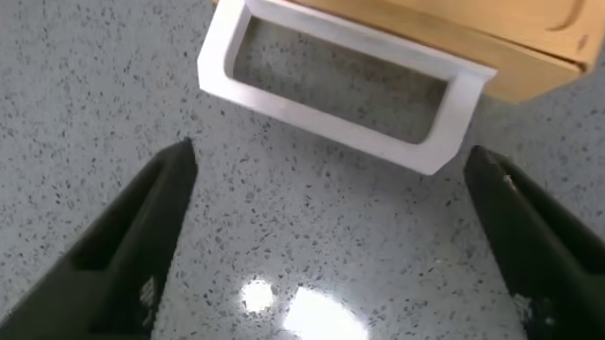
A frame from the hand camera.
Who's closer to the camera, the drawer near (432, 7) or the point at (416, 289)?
The closer one is the drawer near (432, 7).
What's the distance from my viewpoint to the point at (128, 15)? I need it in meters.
Roughly 0.258 m.
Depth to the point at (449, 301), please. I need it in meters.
Depth: 0.226 m.
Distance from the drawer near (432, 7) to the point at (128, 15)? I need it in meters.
Around 0.206 m.
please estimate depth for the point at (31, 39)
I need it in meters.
About 0.268 m.
